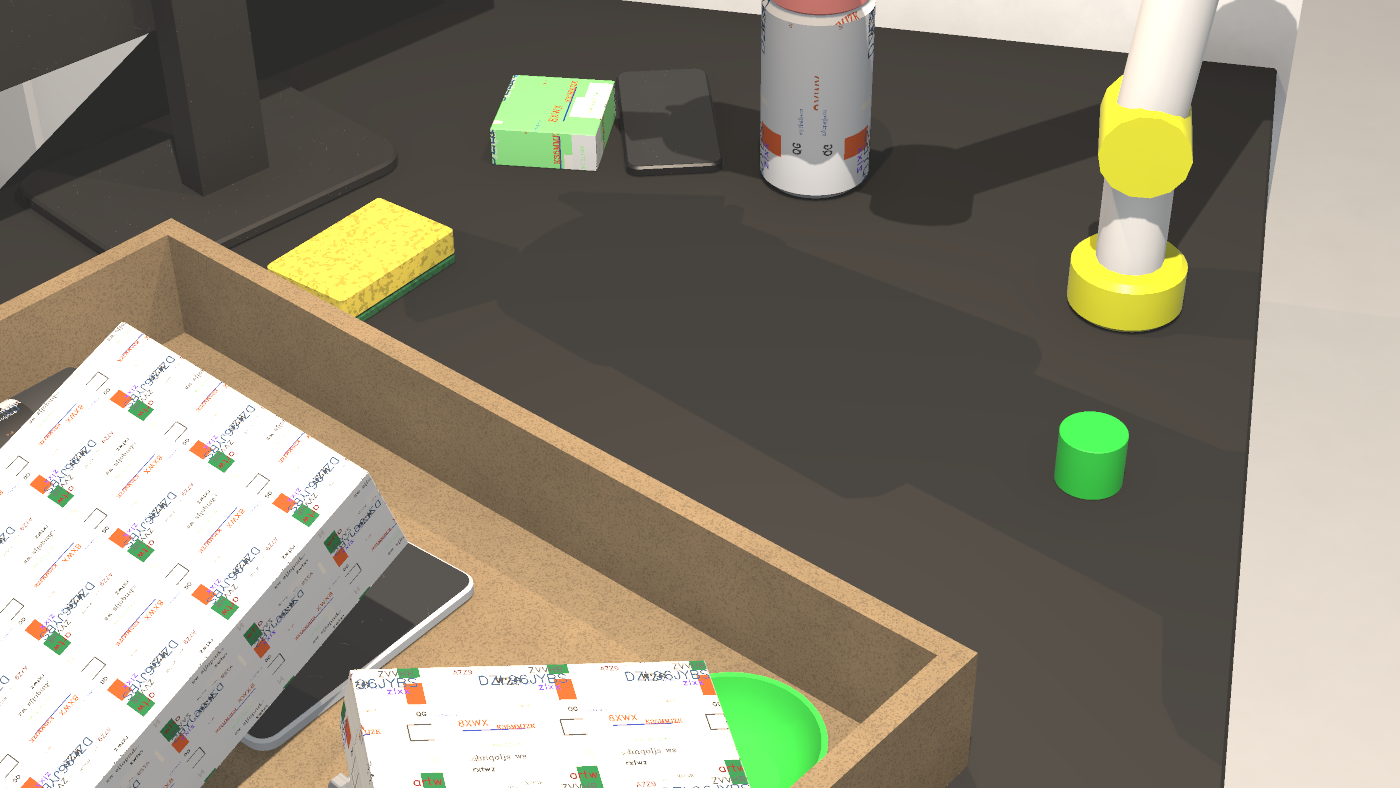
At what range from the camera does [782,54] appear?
145.3 centimetres

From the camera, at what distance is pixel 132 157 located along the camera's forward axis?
60.88 inches

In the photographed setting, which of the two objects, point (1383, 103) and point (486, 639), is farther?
point (1383, 103)

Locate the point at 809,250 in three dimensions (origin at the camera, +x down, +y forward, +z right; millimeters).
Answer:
(-95, 1462, 72)

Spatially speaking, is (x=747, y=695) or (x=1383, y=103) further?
(x=1383, y=103)

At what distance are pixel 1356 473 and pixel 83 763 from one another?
1630 mm

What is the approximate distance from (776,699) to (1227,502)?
31.8 centimetres

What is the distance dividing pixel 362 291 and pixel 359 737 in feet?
1.569

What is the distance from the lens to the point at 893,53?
1.684m

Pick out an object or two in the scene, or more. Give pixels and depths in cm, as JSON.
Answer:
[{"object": "monitor", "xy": [214, 125], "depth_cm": 148.4}, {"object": "box", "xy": [553, 123], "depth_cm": 154.1}]

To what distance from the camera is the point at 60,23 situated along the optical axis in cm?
139.5

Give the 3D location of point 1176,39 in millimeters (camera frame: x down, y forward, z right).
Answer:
(-204, 1274, 274)

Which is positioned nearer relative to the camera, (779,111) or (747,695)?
(747,695)

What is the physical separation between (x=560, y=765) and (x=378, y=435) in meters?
0.369

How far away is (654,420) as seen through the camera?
1.313 metres

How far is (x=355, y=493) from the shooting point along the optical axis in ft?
3.393

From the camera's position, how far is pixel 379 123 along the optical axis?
1.603 metres

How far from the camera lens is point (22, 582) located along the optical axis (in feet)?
3.394
